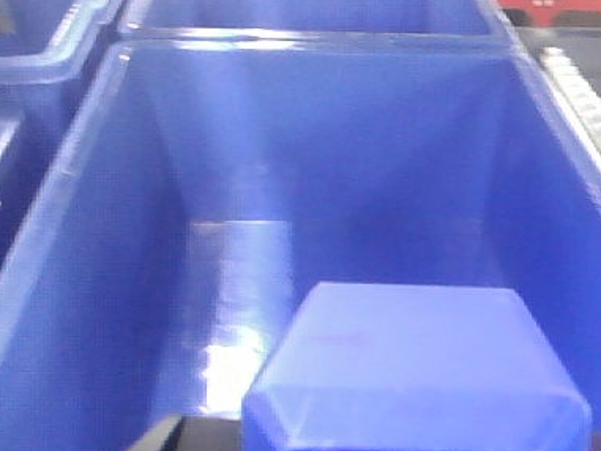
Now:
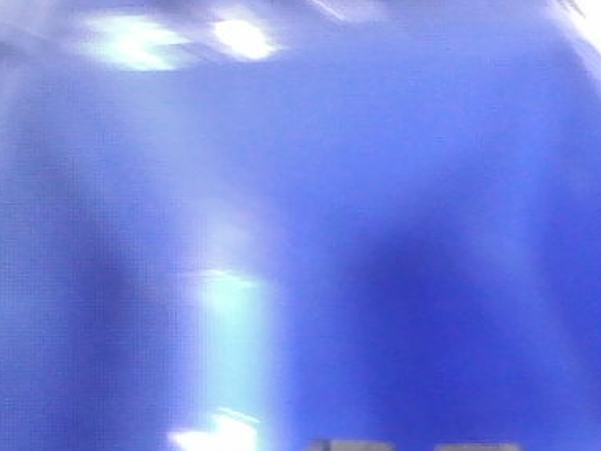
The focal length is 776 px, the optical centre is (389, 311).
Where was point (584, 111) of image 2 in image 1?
[519, 107]
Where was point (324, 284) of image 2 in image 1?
[326, 232]
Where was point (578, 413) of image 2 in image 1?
hidden
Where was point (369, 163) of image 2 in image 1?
[367, 139]
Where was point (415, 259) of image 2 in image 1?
[396, 220]
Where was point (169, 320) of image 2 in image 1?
[209, 246]
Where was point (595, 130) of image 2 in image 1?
[525, 118]
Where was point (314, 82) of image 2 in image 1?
[331, 75]
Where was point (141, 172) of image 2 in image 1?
[201, 131]
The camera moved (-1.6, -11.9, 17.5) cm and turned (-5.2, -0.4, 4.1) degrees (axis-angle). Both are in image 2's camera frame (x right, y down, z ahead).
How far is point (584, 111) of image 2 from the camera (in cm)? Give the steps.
Match in image 1: (519, 107)
Lens distortion: small
Corrected for the turn = (519, 107) rotated by (5.2, 0.4, -4.1) degrees = (511, 20)
Disparity in y = 20 - 111 = -91 px
Pixels from centre = 20 - 311 = -291 px
Depth = (focal length · move down - pixels from centre · move ahead) / disparity = (776 · (-11.9) - (-291) · 17.5) / (-91) = (-9234.4 - (-5092.5)) / (-91) = -4141.9 / (-91) = 45.5 cm
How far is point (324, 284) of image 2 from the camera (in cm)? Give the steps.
Match in image 1: (326, 232)
Lens distortion: small
Corrected for the turn = (326, 232) rotated by (5.2, 0.4, -4.1) degrees = (323, 165)
Disparity in y = 165 - 284 = -119 px
Pixels from centre = 165 - 311 = -146 px
Depth = (focal length · move down - pixels from centre · move ahead) / disparity = (776 · (-11.9) - (-146) · 17.5) / (-119) = (-9234.4 - (-2555)) / (-119) = -6679.4 / (-119) = 56.1 cm
